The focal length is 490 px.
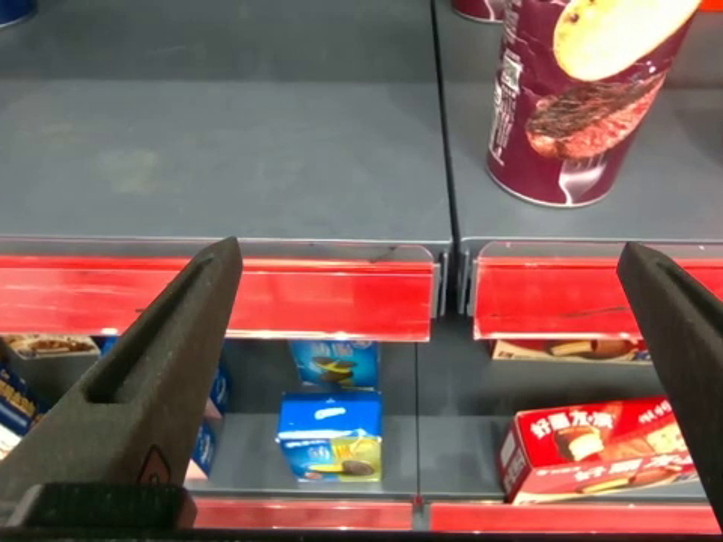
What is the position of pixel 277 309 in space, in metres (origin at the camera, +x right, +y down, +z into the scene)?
(-0.038, 0.018, 0.230)

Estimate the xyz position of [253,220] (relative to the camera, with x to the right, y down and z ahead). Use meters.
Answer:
(-0.050, -0.024, 0.236)

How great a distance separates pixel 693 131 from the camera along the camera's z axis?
256 mm

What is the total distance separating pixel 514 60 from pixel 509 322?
0.367 feet

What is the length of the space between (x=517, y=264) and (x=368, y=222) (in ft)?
0.23

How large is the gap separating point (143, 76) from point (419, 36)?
18.3cm

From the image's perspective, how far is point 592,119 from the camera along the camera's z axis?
0.625 feet

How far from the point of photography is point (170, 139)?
10.99 inches

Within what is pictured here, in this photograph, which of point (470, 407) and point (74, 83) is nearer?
point (74, 83)

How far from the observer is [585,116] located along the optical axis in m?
0.19

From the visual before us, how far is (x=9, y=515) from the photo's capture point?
0.06m

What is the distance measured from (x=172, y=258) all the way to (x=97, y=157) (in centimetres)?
8.6

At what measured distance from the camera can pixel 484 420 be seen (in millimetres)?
575

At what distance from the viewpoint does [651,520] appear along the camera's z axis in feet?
1.65

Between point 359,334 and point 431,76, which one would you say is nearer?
point 359,334

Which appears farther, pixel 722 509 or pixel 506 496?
pixel 506 496

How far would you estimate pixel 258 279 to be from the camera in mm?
224

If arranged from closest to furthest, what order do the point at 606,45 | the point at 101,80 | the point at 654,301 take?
the point at 654,301 → the point at 606,45 → the point at 101,80

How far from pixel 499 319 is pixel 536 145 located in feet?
0.26

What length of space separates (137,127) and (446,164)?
17.6 cm

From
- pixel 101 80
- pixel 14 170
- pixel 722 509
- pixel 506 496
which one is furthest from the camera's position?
pixel 506 496

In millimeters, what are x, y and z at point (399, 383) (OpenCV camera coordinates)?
(48, 139, 611)

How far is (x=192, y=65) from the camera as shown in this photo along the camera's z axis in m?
0.33
